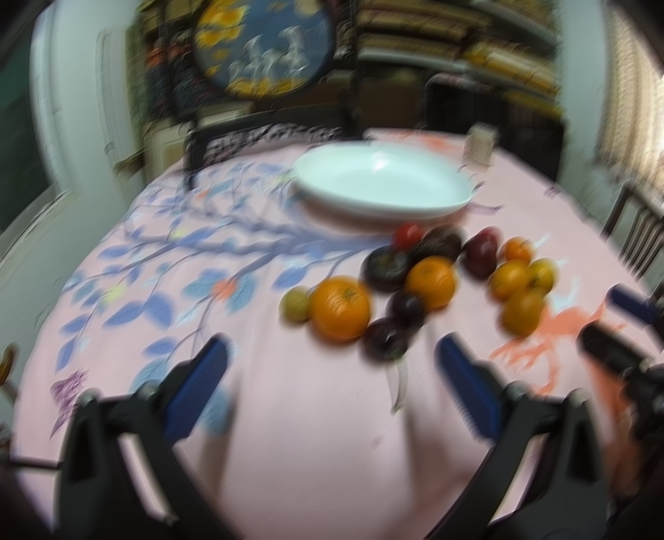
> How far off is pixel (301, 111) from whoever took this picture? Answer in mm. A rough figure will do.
Roughly 467 millimetres
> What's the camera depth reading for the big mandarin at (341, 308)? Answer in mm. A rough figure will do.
Roughly 162 millimetres
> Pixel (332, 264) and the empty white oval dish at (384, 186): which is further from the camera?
The empty white oval dish at (384, 186)
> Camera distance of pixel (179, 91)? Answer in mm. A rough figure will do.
Roughly 998 millimetres
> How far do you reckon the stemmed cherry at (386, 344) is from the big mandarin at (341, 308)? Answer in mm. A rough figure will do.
Roughly 38 millimetres
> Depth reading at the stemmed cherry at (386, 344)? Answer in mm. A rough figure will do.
Roughly 153 millimetres
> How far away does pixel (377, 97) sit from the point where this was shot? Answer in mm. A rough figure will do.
Roughly 1029 millimetres
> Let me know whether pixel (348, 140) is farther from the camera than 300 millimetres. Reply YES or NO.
YES
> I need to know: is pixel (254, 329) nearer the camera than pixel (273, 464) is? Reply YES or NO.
NO
